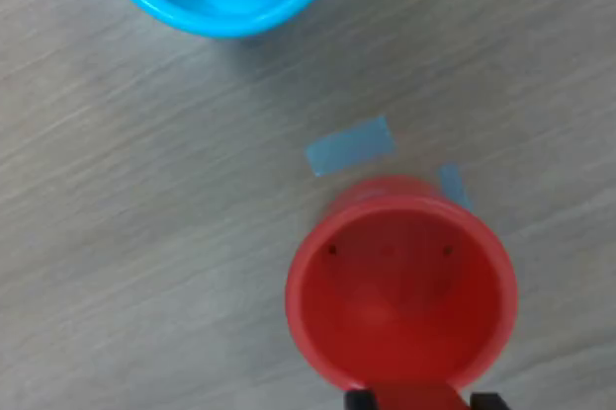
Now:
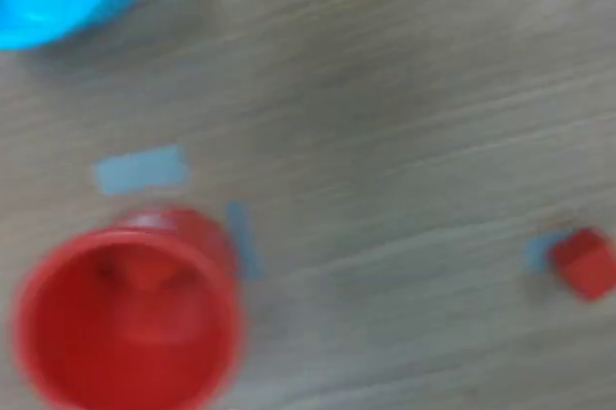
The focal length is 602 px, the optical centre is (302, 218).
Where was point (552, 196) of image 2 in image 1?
out of view
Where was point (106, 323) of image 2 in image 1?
[335, 302]
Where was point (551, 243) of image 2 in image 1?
out of view
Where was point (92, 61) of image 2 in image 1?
[294, 44]
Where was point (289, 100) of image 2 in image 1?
[497, 44]
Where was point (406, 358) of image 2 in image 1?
out of view
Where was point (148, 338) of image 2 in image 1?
[375, 313]
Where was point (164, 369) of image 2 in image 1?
[407, 340]
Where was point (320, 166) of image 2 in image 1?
[538, 109]
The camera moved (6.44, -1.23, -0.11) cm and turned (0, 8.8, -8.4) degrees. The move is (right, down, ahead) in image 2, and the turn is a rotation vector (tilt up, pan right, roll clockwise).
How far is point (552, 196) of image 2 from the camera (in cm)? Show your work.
In image 1: out of view, so can't triangulate
Depth ≈ 31.5 cm
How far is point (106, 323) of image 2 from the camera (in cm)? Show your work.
In image 1: (335, 302)
Lens distortion: small
Without the rotation = (335, 302) rotated by (0, -8.8, 8.4) degrees = (230, 300)
Parallax in x = 230 - 106 = 124 px
Pixels from centre = 230 - 302 = -72 px
Depth = (focal length * move right - pixels from centre * move ahead) / parallax = (602 * 6.44 - (-72) * (-0.11)) / 124 = (3876.88 - 7.92) / 124 = 3868.96 / 124 = 31.2 cm
